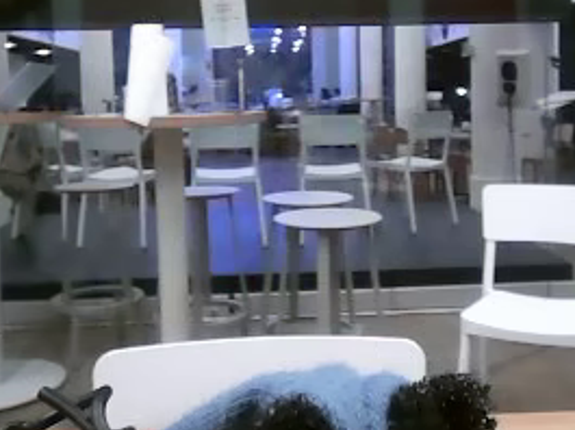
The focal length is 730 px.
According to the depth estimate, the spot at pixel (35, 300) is 3.35 m from the camera.
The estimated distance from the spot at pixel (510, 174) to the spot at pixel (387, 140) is 0.62 m.
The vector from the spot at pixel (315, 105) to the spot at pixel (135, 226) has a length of 0.99 m.
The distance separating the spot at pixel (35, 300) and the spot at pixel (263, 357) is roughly 2.60 m.
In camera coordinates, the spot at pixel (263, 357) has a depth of 1.00 m.
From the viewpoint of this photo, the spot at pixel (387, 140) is 3.37 m away.
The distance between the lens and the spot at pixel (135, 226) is 3.37 m.
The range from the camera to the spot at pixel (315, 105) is 3.32 m.
